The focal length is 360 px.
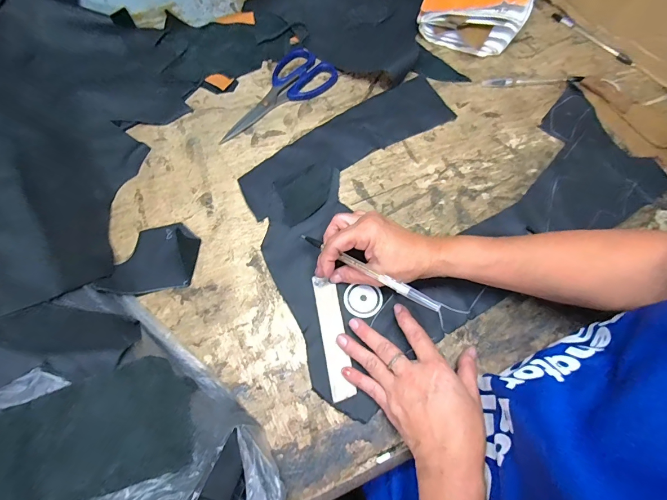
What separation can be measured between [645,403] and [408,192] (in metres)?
0.287

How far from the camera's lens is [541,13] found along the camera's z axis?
0.559 metres

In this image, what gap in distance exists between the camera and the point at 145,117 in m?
0.458

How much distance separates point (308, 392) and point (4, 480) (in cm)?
21.8

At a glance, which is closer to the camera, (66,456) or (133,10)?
(66,456)

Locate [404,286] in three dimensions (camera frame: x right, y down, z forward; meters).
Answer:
(0.065, 0.034, 0.325)

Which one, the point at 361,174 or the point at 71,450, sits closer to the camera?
the point at 71,450

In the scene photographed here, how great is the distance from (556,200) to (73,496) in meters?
0.531

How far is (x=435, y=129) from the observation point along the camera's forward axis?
0.469m

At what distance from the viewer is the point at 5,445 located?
240 millimetres

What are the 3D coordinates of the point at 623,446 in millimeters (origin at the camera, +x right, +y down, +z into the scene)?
(166, 113, 204)

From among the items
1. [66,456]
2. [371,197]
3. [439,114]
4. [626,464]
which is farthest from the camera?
[439,114]

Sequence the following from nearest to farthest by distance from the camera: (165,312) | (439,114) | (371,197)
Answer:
(165,312) < (371,197) < (439,114)

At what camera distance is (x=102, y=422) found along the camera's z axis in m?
0.251

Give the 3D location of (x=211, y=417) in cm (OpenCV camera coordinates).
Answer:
(-10.3, 14.1, 30.0)

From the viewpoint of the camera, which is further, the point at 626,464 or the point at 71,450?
the point at 71,450

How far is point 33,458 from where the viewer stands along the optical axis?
0.782 feet

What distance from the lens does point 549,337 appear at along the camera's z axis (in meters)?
0.365

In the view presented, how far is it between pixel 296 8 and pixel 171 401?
0.541m

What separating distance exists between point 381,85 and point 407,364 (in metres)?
0.375

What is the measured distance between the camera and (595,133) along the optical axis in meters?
0.466

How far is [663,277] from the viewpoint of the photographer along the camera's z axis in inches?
11.38

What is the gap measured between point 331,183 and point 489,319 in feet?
0.753
